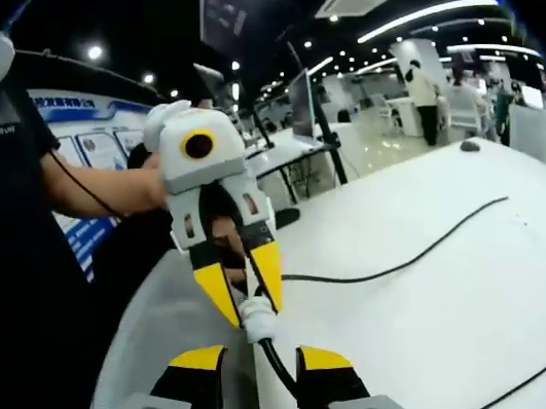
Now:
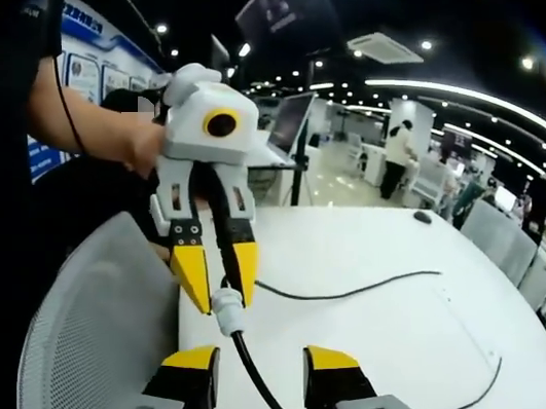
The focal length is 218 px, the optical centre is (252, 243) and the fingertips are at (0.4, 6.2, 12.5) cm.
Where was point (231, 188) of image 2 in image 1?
[241, 196]
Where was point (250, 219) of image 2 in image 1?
[266, 219]
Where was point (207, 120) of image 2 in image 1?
[183, 148]
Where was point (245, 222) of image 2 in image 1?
[260, 224]
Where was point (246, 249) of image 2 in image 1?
[264, 251]
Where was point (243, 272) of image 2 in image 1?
[265, 276]
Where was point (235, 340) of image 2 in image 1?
[264, 347]
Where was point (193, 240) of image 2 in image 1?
[211, 260]
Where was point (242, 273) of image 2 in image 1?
[264, 278]
